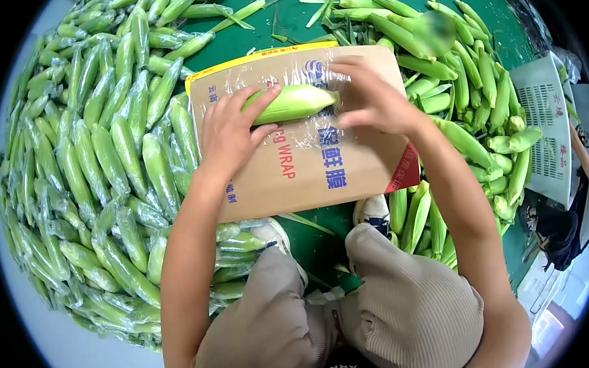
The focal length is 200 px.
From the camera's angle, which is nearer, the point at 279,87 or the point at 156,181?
the point at 279,87

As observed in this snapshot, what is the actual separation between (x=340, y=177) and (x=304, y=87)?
171 mm

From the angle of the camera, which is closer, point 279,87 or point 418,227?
point 279,87

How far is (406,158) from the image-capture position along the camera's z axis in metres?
0.347

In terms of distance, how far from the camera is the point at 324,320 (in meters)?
0.358

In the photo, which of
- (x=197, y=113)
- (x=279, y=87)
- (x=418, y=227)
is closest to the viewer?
(x=279, y=87)

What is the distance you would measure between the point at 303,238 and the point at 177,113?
0.508 metres

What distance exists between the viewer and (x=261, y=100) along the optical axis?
0.926ft

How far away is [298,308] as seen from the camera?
29.5 cm

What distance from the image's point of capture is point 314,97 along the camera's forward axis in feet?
0.976

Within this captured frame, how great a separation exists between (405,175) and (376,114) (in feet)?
0.525

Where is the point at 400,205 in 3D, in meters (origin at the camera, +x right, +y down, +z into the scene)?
(0.293, 0.060, 0.500)

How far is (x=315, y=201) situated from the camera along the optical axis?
1.223 ft

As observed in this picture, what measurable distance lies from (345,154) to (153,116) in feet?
1.640

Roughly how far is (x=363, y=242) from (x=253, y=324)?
24.3 cm

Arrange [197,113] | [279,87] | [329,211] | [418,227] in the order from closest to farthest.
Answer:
[279,87] → [197,113] → [418,227] → [329,211]

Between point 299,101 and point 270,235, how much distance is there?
1.236 feet

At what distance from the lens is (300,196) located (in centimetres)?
37.2

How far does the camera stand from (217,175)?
0.284 m

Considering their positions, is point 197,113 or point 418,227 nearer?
point 197,113

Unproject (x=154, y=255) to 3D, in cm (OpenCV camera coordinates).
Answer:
(-29.7, 15.2, 33.3)

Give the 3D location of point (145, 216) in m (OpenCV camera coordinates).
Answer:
(-0.358, 0.079, 0.382)

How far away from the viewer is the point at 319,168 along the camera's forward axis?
35.9cm
